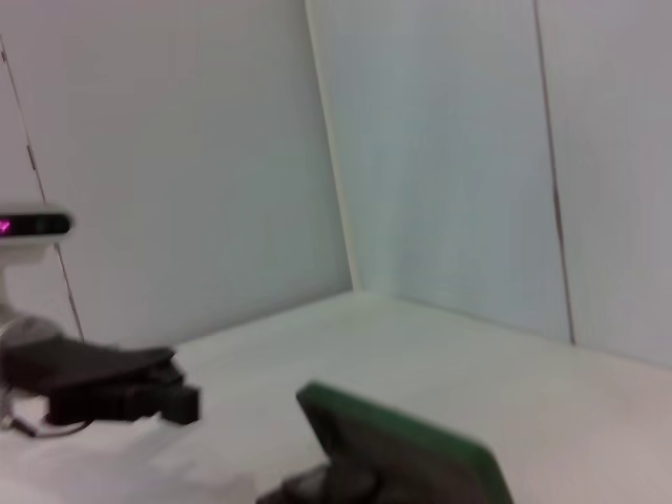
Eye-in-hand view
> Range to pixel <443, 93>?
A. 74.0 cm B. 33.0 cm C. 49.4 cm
A
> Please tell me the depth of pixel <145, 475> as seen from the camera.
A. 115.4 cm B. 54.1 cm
B
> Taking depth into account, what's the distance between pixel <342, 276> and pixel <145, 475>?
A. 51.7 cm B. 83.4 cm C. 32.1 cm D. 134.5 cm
A
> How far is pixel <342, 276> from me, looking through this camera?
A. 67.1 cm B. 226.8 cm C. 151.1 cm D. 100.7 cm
D
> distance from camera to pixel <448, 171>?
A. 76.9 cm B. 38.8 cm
A
